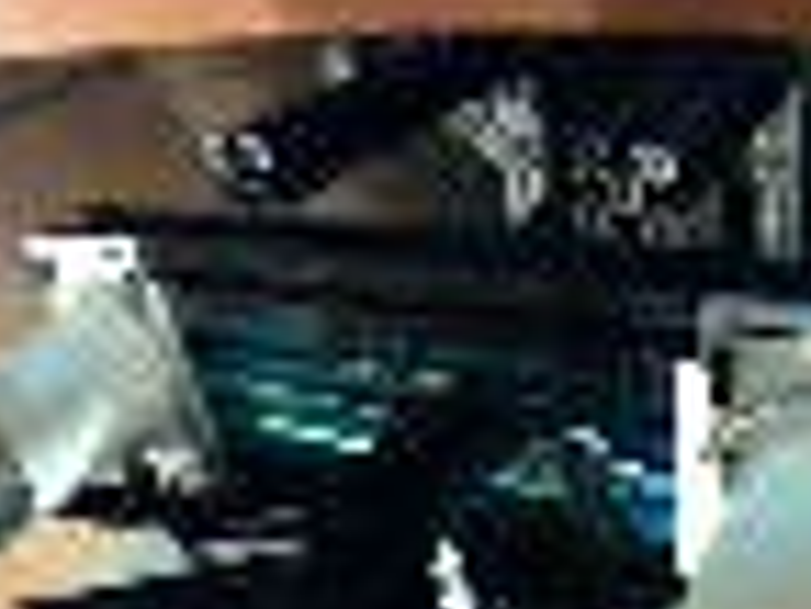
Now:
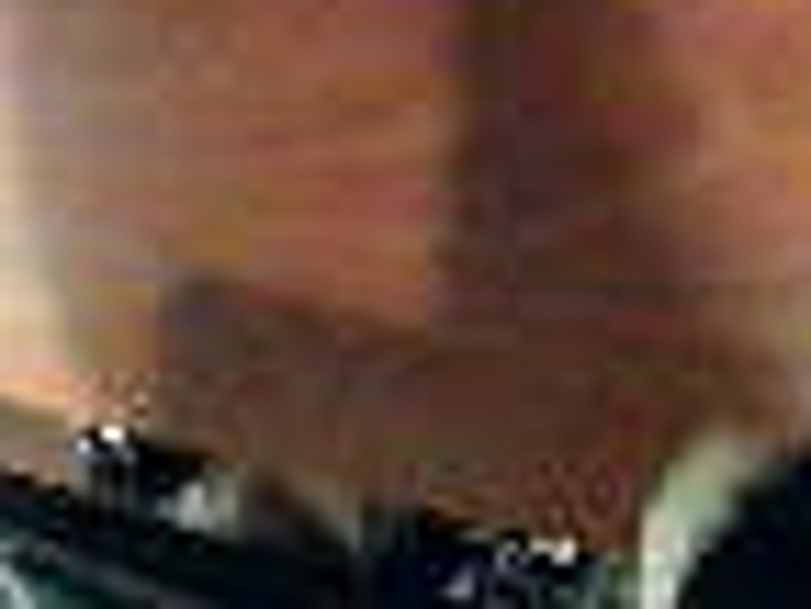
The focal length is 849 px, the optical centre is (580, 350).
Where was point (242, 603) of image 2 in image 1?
[384, 256]
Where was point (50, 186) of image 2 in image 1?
out of view
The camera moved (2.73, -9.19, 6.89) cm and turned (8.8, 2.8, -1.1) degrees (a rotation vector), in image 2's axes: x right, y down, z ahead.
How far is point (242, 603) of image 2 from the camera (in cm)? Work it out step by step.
Match in image 1: (384, 256)
Lens distortion: too large to triangulate
Estimated depth ≈ 33.8 cm
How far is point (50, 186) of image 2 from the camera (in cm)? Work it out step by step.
Match in image 1: out of view, so can't triangulate
Estimated depth ≈ 19.9 cm
